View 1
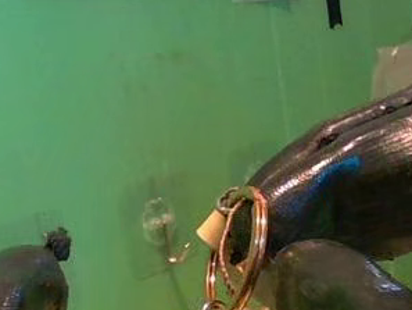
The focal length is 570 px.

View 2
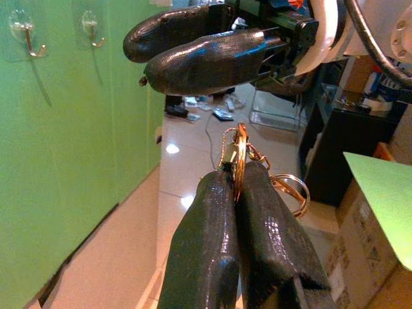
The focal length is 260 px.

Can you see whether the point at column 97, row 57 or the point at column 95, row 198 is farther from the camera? point at column 95, row 198
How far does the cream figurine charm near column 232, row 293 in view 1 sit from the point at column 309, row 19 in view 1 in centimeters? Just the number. 35.3
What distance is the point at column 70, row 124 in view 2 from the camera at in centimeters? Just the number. 31.9
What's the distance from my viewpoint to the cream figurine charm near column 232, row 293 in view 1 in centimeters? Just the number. 10.6
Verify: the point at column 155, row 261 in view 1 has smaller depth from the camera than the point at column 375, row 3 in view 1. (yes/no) yes
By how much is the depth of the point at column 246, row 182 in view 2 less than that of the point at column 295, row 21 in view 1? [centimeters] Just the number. 33.8
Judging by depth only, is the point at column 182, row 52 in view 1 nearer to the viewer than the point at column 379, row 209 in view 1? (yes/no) no
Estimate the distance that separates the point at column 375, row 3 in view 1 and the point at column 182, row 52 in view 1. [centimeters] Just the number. 22.4
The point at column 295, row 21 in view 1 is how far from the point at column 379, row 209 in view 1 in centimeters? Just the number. 32.3
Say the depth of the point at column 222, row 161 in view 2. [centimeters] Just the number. 9.1
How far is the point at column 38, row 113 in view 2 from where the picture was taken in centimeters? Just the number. 27.0
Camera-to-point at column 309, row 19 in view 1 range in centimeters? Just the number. 43.1
